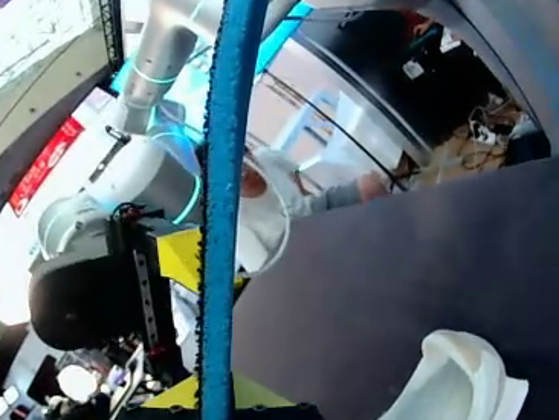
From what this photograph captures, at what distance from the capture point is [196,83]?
1.568 m

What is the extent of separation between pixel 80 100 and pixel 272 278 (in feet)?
21.612

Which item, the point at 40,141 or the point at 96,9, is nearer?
the point at 96,9

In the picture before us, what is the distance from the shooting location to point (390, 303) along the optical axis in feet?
1.495

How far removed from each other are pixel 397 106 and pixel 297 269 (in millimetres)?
1498

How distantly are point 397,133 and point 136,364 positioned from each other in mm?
2369

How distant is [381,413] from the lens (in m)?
0.320

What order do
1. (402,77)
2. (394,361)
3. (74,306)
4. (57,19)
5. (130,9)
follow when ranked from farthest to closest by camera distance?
1. (57,19)
2. (130,9)
3. (402,77)
4. (394,361)
5. (74,306)

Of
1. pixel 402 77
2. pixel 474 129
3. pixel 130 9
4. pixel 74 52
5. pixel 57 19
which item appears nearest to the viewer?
pixel 474 129

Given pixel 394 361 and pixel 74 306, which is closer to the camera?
pixel 74 306

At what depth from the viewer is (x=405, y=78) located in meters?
1.881

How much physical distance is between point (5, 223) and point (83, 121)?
8.722 feet

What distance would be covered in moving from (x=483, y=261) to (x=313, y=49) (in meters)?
1.671

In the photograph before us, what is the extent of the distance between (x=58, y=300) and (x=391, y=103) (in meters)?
2.021

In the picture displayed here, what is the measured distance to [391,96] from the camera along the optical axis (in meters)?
1.852

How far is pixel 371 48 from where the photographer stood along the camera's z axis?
1783mm

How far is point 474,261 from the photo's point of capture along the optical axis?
0.364 meters

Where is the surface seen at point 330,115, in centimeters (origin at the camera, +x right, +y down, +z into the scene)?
(45.2, -80.5, 265.8)

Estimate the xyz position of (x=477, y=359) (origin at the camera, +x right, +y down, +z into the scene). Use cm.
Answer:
(15.4, 10.2, 18.9)

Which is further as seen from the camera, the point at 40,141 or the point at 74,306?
the point at 40,141

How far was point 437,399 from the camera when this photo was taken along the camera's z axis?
0.198m

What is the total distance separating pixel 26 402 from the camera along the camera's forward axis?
4423 mm

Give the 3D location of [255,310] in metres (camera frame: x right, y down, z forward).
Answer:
(-0.062, 0.279, 0.865)
